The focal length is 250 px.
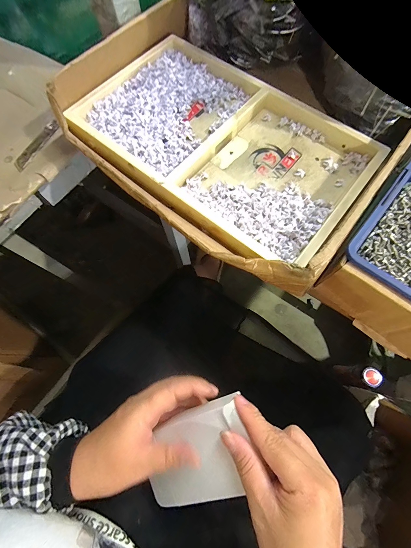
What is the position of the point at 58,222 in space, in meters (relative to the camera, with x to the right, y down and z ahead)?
(-0.660, -0.232, 1.110)

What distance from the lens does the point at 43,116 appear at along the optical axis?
1.096 feet

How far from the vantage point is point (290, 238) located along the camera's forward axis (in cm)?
25.1

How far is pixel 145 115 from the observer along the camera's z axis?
296mm

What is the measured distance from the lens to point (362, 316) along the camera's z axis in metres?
0.227

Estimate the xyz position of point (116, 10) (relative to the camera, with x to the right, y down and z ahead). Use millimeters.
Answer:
(-103, -305, 287)

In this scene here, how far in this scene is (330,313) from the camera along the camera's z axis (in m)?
0.939

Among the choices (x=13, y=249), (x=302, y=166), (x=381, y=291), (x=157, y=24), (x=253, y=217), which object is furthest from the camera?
(x=13, y=249)

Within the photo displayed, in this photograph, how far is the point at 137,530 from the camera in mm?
251

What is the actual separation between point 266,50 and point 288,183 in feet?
0.621

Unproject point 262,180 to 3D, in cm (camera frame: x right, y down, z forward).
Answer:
(6.4, -10.6, 28.1)

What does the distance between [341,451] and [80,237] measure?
1.173m

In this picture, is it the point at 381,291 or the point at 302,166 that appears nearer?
the point at 381,291

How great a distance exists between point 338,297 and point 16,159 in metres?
0.407

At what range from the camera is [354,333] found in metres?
0.881

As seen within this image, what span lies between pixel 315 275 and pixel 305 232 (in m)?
0.061

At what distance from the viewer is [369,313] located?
217 millimetres

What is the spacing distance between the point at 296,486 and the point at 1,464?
0.740ft

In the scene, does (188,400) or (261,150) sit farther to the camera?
(261,150)

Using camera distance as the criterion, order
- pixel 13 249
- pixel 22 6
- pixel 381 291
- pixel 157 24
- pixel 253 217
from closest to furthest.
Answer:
pixel 381 291, pixel 253 217, pixel 157 24, pixel 13 249, pixel 22 6

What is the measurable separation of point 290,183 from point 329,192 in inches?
1.77

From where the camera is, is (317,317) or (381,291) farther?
(317,317)

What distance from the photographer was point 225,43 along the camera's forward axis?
327 mm
